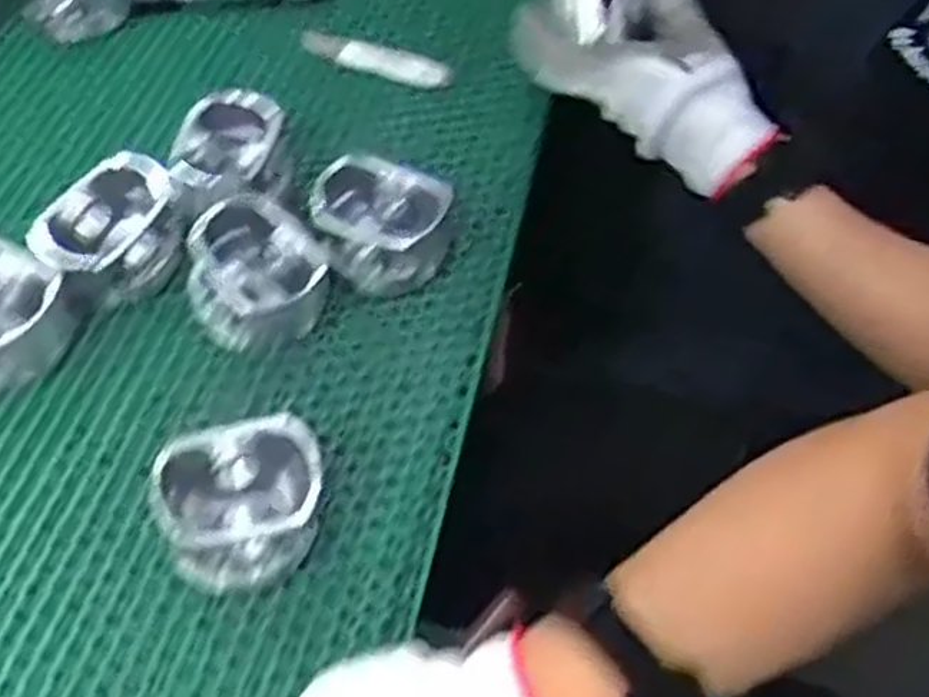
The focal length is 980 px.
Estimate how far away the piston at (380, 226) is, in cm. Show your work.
Edges: (311, 225), (454, 225)
True size: about 8.4 cm
Size in the image = 454 - 311 = 143 px
Distance = focal length * true size / size in the image = 980 * 8.4 / 143 = 57.6 cm
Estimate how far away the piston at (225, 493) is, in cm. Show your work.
Edges: (243, 419), (243, 591)
True size: about 8.3 cm
Size in the image = 591 - 419 = 172 px
Distance = focal length * true size / size in the image = 980 * 8.3 / 172 = 47.3 cm
